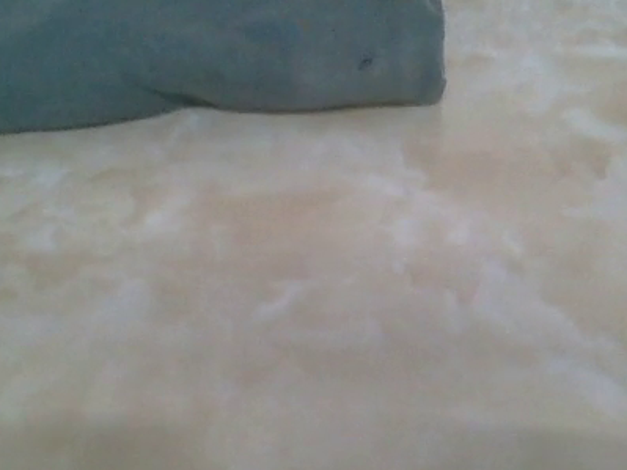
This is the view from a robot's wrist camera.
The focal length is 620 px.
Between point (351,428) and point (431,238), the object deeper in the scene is point (431,238).
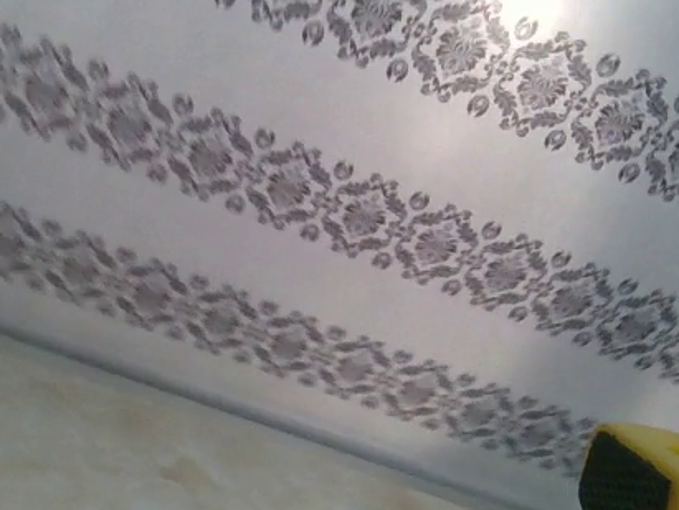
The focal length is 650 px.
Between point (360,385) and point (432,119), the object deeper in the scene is point (360,385).
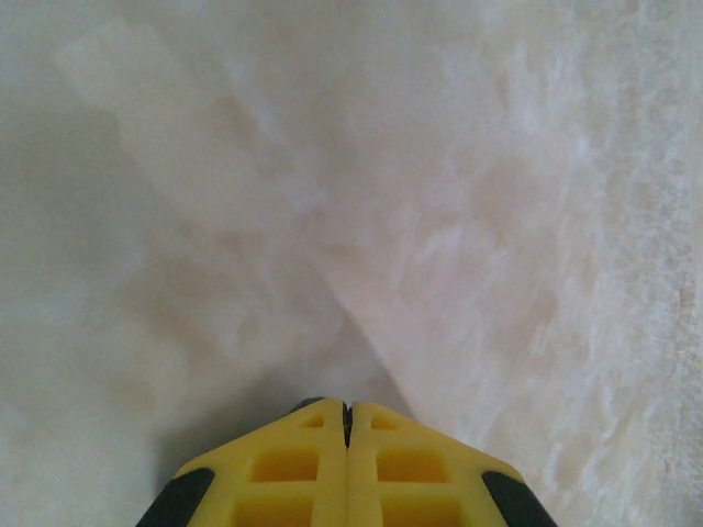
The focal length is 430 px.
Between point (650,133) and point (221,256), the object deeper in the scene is point (650,133).
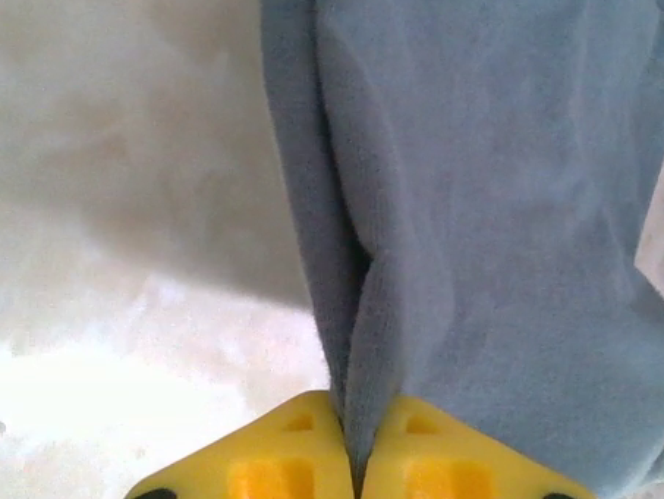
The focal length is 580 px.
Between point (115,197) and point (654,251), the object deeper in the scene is point (654,251).
